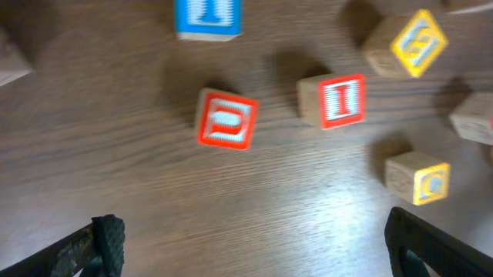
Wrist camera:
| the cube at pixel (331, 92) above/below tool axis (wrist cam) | up 1.2 inches |
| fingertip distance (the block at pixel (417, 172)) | 6.2 inches |
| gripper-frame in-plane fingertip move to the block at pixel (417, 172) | right 5.0 inches, down 1.3 inches |
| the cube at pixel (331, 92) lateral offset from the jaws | right 2.0 inches |
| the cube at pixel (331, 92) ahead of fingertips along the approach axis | 3.1 inches |
